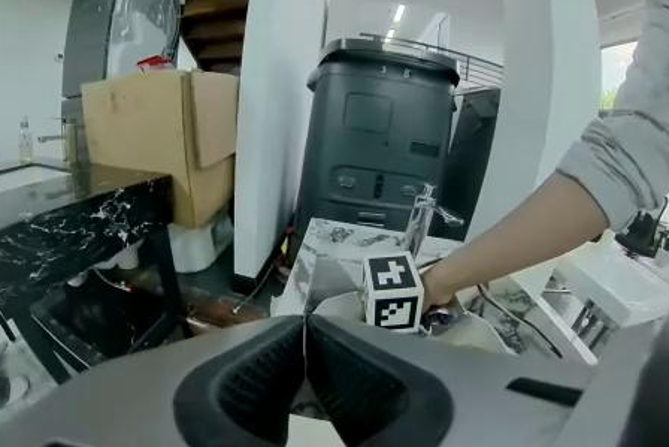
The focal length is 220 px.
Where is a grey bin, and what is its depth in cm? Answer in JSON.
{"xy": [380, 130], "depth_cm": 76.3}
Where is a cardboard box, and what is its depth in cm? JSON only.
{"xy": [173, 123], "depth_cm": 54.4}
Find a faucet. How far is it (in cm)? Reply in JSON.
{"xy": [426, 205], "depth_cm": 41.7}
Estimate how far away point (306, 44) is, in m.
1.130
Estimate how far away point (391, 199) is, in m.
0.826
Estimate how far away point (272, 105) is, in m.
0.788
